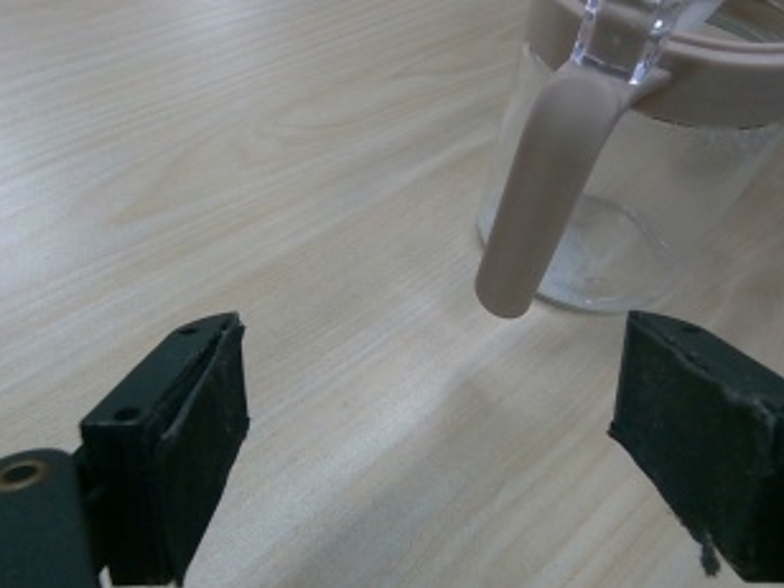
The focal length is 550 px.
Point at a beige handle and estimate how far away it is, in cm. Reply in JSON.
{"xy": [581, 103], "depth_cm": 11.8}
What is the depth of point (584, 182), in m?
0.127
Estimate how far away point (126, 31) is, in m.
0.301
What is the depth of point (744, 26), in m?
0.164
